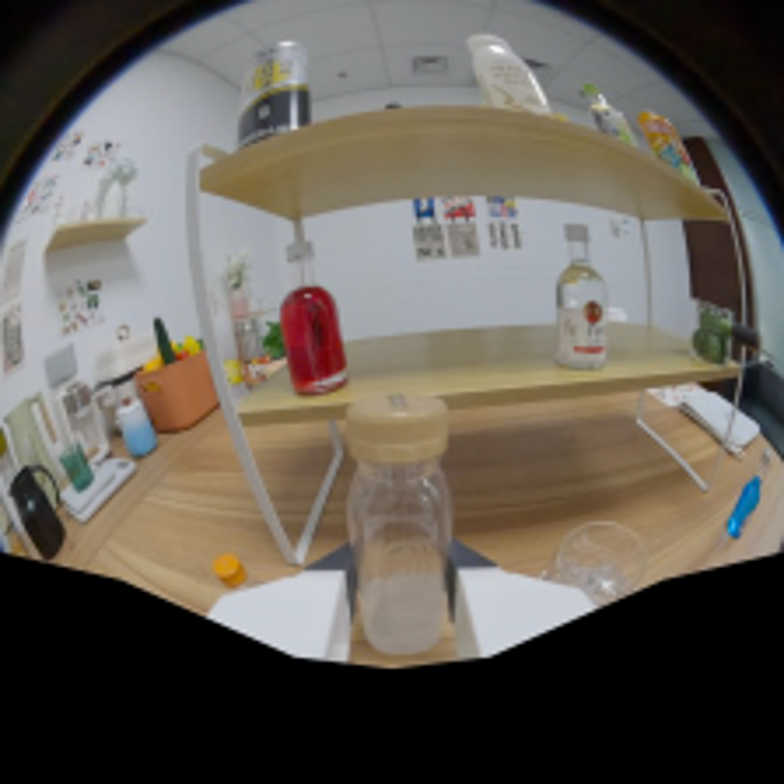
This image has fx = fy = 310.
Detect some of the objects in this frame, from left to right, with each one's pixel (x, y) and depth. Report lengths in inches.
1. brown basket: [180, 393]; 21.2 in
2. orange bottle cap: [225, 568]; 5.1 in
3. red liquid bottle: [309, 320]; 6.9 in
4. wooden two-tier shelf: [358, 159]; 6.5 in
5. clear wine glass: [603, 561]; 5.5 in

